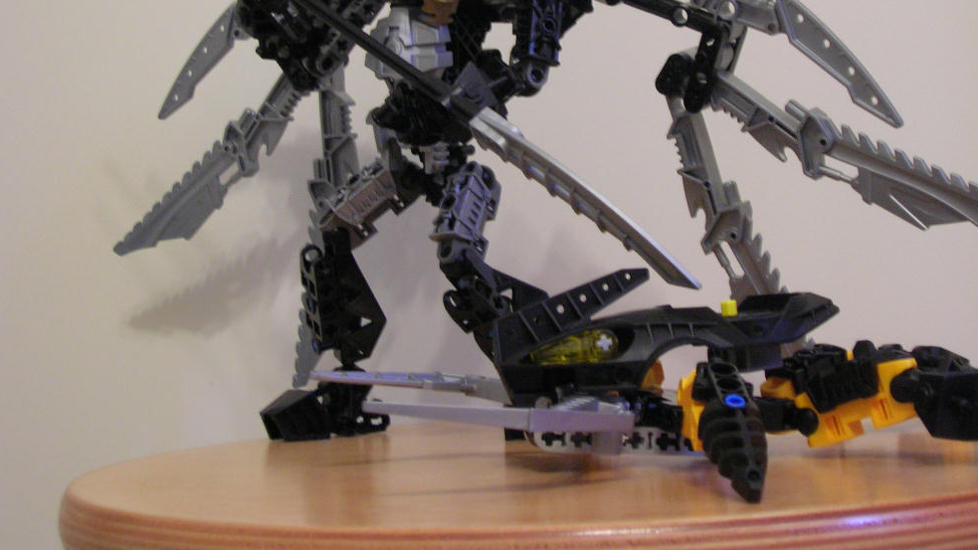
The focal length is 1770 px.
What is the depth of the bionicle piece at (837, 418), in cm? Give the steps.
Endpoints: (760, 390), (916, 367)
True span ≈ 4.7 cm
Span in pixels = √((916 − 760)² + (390 − 367)²) = 158 px
Depth = focal length × true span / span in pixels = 1770 × 4.7 / 158 = 52.7 cm
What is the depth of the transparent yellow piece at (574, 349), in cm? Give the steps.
Endpoints: (530, 355), (618, 346)
True span ≈ 2.7 cm
Span in pixels = √((618 − 530)² + (355 − 346)²) = 88 px
Depth = focal length × true span / span in pixels = 1770 × 2.7 / 88 = 54.3 cm
